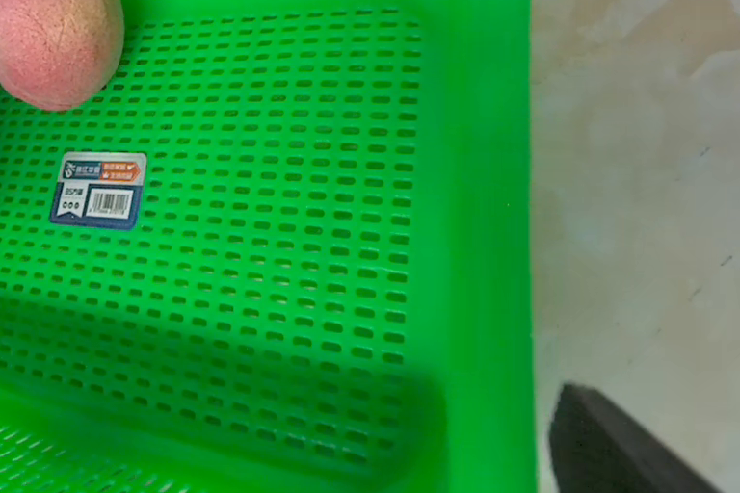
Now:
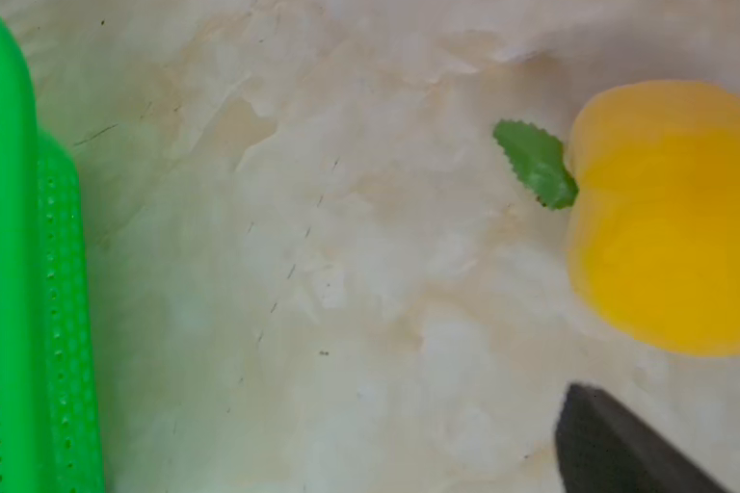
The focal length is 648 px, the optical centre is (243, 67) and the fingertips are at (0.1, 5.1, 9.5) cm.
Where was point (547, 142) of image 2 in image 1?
out of view
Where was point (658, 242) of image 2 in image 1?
out of view
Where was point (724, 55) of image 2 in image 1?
out of view
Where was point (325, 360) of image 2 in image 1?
out of view
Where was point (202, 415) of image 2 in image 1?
[588, 352]
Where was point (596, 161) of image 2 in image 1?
out of view
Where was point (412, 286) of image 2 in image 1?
out of view
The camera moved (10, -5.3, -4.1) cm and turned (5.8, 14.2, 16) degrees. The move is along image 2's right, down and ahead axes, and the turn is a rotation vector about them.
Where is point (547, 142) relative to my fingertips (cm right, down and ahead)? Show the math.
Same point in image 1: out of view, so can't triangulate
Depth by eye ≈ 22.7 cm
Right of the camera ≈ 10.7 cm
Down from the camera ≈ 2.4 cm
Offset = (right, down, depth) - fingertips = (10.7, 2.4, 22.7) - (0.1, 5.1, 9.5) = (10.6, -2.7, 13.2) cm
Between the fingers? no
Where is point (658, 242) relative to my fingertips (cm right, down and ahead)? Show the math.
Same point in image 1: out of view, so can't triangulate
Depth by eye ≈ 18.2 cm
Right of the camera ≈ 11.7 cm
Down from the camera ≈ 4.6 cm
Offset = (right, down, depth) - fingertips = (11.7, 4.6, 18.2) - (0.1, 5.1, 9.5) = (11.6, -0.5, 8.7) cm
Between the fingers? no
